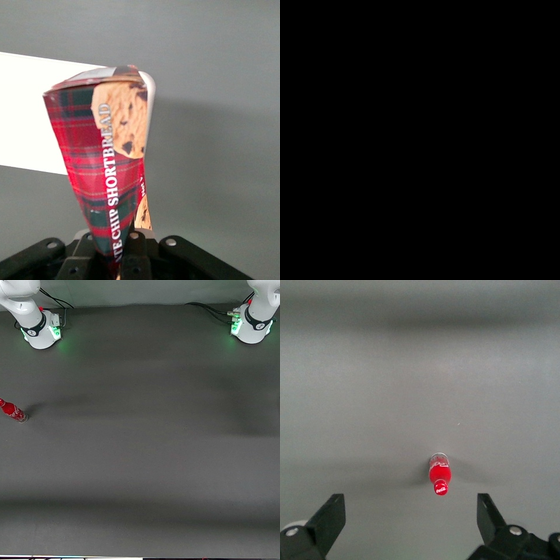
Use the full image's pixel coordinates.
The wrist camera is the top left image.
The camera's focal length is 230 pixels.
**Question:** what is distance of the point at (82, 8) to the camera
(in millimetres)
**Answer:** 379

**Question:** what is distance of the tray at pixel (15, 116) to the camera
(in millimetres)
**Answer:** 457

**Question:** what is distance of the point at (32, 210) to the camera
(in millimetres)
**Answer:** 543

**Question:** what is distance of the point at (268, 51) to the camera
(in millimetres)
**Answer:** 393

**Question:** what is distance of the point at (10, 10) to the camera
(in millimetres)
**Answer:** 385

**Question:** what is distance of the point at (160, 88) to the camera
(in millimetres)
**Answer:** 420

